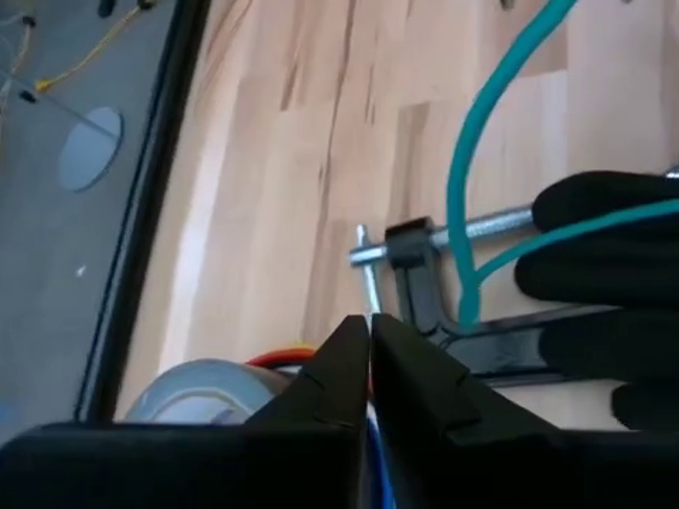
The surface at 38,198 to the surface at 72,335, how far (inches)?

31.9

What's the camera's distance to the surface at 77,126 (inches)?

81.1

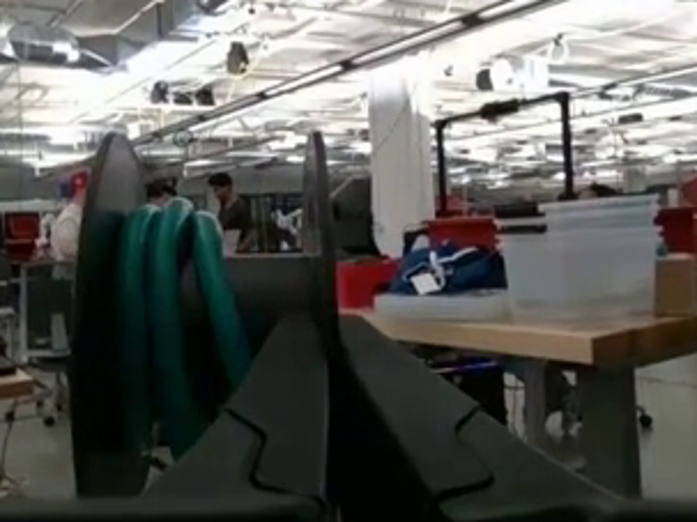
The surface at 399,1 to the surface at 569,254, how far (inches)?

170.3

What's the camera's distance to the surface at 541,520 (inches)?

1.8

